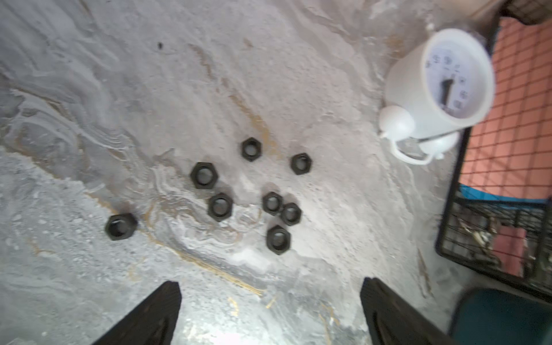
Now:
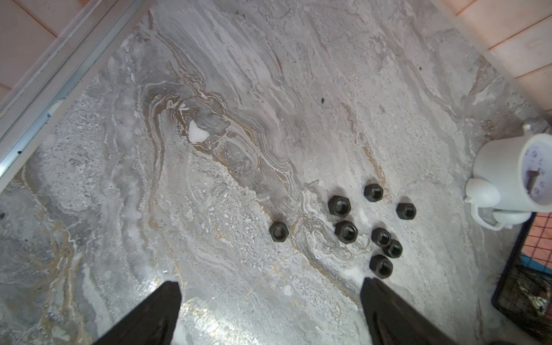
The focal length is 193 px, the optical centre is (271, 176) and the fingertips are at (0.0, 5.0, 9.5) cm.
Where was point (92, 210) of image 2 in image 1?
out of view
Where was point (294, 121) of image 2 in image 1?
[122, 79]
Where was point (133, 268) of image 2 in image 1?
out of view
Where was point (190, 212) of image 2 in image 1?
out of view
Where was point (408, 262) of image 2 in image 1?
[318, 226]
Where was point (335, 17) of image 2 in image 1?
out of view
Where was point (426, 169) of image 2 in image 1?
[322, 108]
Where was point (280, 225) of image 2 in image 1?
[117, 219]
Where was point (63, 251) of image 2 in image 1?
out of view
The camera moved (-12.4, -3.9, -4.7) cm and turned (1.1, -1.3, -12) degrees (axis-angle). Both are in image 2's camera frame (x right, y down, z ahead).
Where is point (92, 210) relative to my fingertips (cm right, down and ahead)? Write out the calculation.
Match in image 1: out of view, so can't triangulate
Depth by eye ≈ 17.3 cm
Right of the camera ≈ -16.0 cm
Down from the camera ≈ 2.9 cm
Offset = (right, down, depth) - fingertips = (-16.0, 2.9, 17.3) - (0.0, 5.0, 9.5) = (-16.0, -2.1, 7.8) cm
Would closing now pinch that exact spot? no
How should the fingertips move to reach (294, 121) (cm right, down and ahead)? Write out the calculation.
Match in image 1: (122, 79)
Lens distortion: small
Corrected for the turn = (122, 79) rotated by (-1.1, 1.3, 12) degrees = (153, 58)
Shift in x = 153 - 294 = -141 px
Pixels from centre = 153 - 271 = -118 px
Depth = (focal length × move right - pixels from centre × move ahead) / shift = (193 × (-12.4) - (-118) × (-4.7)) / (-141) = (-2393.2 - 554.6) / (-141) = -2947.8 / (-141) = 20.9 cm
Right of the camera ≈ 2.5 cm
Down from the camera ≈ -5.5 cm
Offset = (right, down, depth) - fingertips = (2.5, -5.5, 20.9) - (0.0, 5.0, 9.5) = (2.5, -10.5, 11.4) cm
Would closing now pinch that exact spot? no
